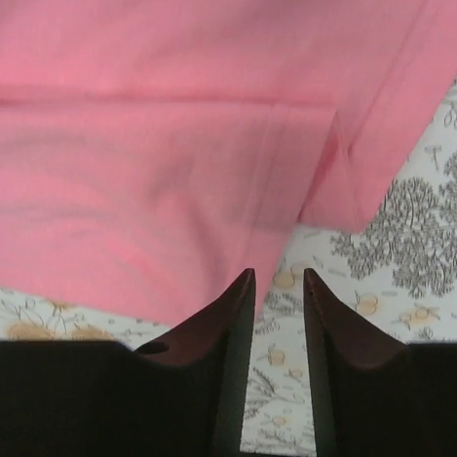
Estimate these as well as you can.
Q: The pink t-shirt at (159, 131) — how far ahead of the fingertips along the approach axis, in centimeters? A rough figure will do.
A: 6 cm ahead.
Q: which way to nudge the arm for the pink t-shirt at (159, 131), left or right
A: I'd say left.
